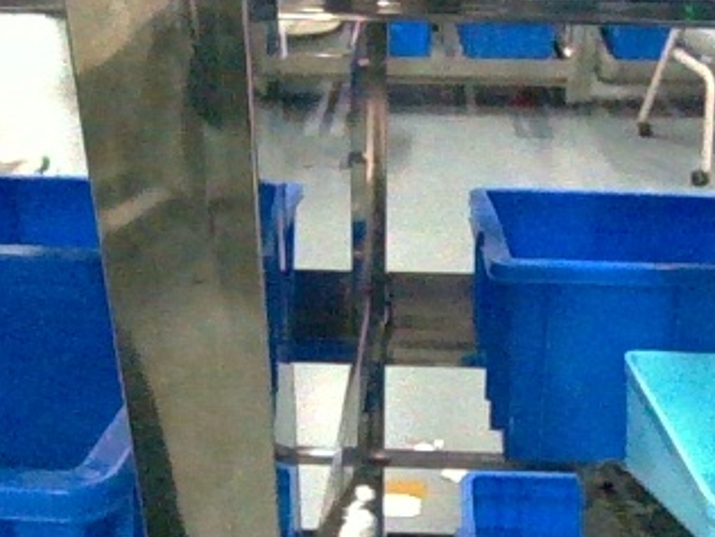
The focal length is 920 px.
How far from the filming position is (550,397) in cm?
72.5

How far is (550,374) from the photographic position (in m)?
0.718

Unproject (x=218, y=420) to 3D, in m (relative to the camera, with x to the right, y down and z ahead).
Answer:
(-0.035, 0.038, 0.228)

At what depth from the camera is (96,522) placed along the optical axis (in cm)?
37.2

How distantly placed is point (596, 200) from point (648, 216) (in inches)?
2.41

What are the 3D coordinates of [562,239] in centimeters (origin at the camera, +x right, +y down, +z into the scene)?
(22.9, -3.3, 102.0)

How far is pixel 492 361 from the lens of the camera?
749mm

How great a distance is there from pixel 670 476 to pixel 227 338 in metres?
0.428

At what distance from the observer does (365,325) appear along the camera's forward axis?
2.932 feet

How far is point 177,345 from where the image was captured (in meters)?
0.220

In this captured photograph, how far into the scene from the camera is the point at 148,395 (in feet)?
0.746

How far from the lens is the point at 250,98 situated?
0.193 m

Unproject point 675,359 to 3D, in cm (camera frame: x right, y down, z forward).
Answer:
(24.2, 6.9, 68.4)

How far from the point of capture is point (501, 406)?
0.742 m

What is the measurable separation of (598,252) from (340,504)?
0.971m
